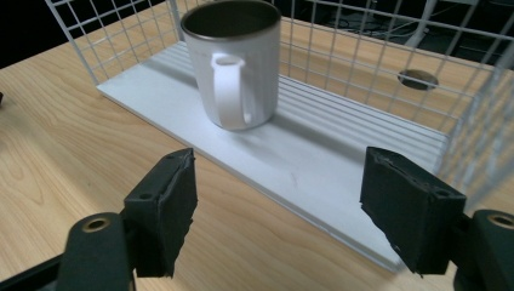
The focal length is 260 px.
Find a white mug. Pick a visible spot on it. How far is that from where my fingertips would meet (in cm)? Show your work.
Where the fingertips would meet: pixel (277, 165), depth: about 11.2 cm
White mug: pixel (233, 70), depth: about 19.5 cm
Forward = object depth - fingertip depth = 19.5 - 11.2 = 8.3 cm
Right of the fingertips: about -2.6 cm
Down from the fingertips: about -6.4 cm
Total distance = sqrt(forward^2 + right^2 + down^2) = sqrt(8.3^2 + (-2.6)^2 + (-6.4)^2) = 10.8 cm
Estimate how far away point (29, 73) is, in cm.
41.4
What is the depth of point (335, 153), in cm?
25.2
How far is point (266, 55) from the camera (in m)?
0.219
